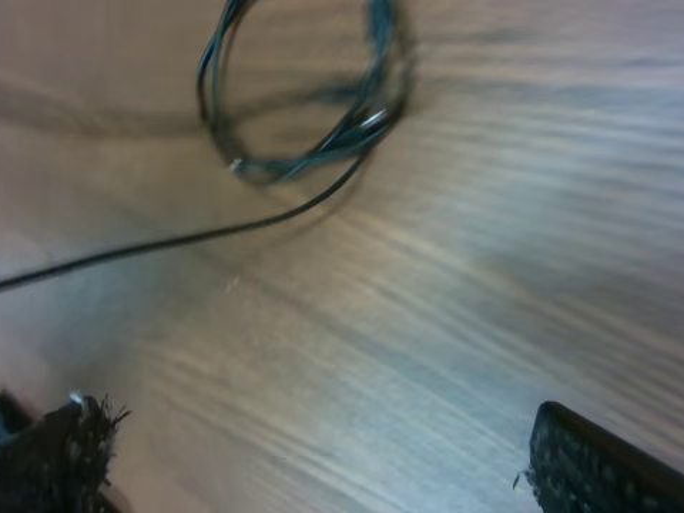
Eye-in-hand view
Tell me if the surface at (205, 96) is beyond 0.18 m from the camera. Yep
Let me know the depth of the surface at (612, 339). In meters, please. 0.235 m
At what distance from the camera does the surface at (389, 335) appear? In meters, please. 0.294 m
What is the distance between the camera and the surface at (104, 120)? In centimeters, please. 41.3 cm
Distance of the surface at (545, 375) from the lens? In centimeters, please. 25.2 cm
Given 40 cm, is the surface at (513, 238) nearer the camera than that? Yep
